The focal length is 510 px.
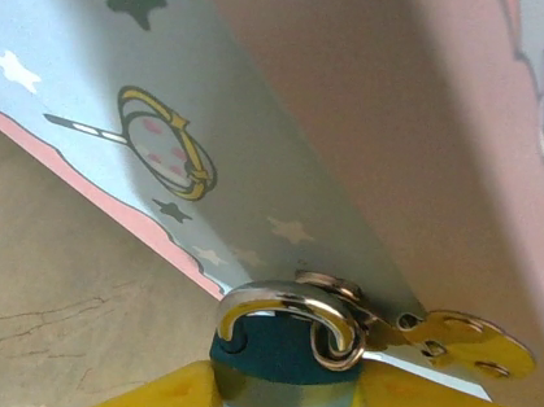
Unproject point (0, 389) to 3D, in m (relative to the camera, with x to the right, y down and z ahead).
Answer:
(-0.053, 0.036, 0.100)

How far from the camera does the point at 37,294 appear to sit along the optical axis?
4.07 inches

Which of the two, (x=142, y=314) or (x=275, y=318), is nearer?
(x=275, y=318)

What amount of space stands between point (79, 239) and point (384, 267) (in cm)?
6.9

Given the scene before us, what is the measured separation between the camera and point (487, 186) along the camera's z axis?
0.157 ft

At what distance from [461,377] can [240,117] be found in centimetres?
5.8

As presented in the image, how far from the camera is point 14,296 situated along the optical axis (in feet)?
0.33

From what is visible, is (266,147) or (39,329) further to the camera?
(39,329)

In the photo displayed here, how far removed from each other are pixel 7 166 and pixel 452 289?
0.268ft

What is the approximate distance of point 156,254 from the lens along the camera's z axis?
12.3 cm

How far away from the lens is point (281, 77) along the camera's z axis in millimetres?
47

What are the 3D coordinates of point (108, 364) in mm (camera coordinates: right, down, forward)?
(-37, 37, 117)

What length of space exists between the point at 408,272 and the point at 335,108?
2.8 centimetres

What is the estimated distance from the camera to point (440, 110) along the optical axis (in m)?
0.04

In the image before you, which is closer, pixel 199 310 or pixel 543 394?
pixel 543 394

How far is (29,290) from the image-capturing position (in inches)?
4.02

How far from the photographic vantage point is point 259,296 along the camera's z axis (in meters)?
0.08
